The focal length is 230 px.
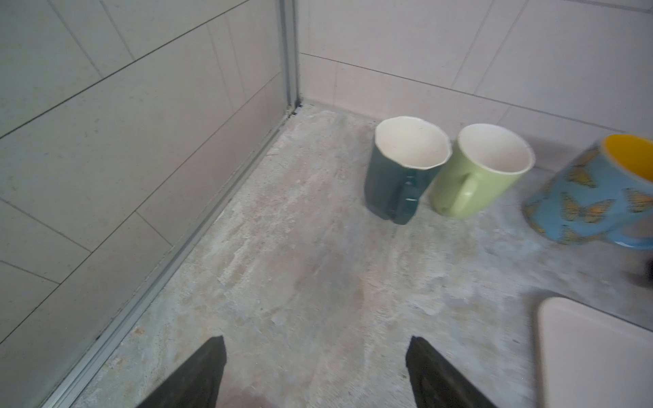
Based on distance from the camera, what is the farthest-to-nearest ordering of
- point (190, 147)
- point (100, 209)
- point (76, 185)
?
point (190, 147) → point (100, 209) → point (76, 185)

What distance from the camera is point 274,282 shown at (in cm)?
28.6

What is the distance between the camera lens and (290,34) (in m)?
0.424

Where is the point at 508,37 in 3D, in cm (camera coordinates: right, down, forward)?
(27.6, -24.0, 32.4)

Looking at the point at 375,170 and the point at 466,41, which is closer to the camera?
the point at 375,170

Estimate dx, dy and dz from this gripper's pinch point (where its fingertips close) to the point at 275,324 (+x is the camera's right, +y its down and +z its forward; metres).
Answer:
(-0.045, 0.064, 0.166)

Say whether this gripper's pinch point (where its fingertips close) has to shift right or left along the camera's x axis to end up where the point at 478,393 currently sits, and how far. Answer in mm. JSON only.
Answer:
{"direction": "right", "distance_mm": 46}

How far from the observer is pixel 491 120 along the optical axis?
40.5 centimetres

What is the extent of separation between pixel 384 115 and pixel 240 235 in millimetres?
374

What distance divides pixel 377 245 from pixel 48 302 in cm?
37.2

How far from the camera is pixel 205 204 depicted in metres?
0.398

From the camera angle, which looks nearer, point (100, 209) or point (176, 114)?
point (100, 209)

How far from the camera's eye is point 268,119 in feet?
1.597

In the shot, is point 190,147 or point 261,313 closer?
point 261,313

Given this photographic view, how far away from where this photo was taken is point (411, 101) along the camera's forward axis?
17.25 inches

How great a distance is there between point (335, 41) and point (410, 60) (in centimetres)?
14.0

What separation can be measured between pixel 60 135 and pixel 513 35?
54.9 cm

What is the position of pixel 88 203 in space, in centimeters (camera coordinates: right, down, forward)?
(-24.0, -1.4, 24.0)

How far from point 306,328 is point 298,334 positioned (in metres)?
0.011

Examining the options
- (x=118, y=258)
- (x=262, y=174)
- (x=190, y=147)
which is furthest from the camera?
(x=262, y=174)

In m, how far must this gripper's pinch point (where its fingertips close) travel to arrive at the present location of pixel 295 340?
0.177

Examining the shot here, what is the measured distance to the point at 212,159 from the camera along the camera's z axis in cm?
38.0

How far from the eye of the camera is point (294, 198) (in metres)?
0.356

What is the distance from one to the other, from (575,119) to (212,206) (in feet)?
1.958

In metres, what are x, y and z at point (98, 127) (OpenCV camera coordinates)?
(-0.217, -0.085, 0.227)

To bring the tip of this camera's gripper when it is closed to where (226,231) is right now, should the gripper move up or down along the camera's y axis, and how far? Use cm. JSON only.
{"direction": "up", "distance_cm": 3.2}

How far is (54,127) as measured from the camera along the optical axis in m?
0.199
